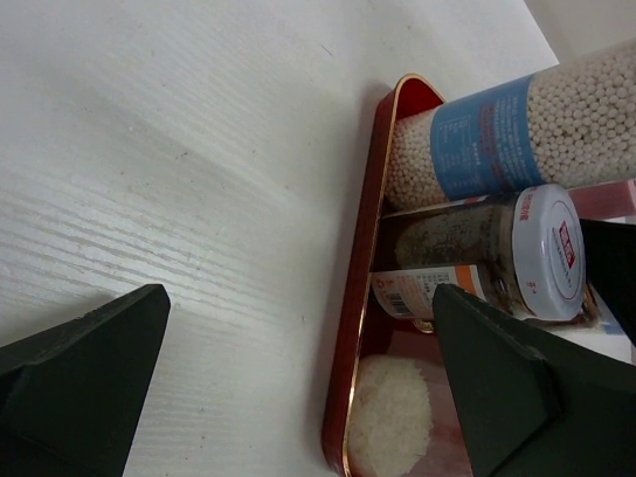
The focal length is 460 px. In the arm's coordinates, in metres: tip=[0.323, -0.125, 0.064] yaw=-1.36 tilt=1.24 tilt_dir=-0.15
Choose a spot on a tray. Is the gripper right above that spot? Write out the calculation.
Tray: at (416, 99)
Where the gripper would land: (210, 303)
Offset right in the image ~ 0.134 m
Offset up in the image ~ 0.137 m
Image right, in the arm's axes = (cos(yaw), sin(yaw)) = (cos(-1.36), sin(-1.36)) = (0.209, -0.978)
Image up, in the arm's axes = (-sin(yaw), cos(yaw)) = (0.978, 0.209)
Move = offset right * image right + offset up * image up = 0.134 * (0.209, -0.978) + 0.137 * (0.978, 0.209) = (0.162, -0.102) m
Target = tip + move = (0.323, -0.125) + (0.162, -0.102) = (0.485, -0.227) m
Length of the move = sqrt(0.162**2 + (-0.102)**2) = 0.191 m
Lined up (within 0.02 m)? 0.191 >= 0.02, so no
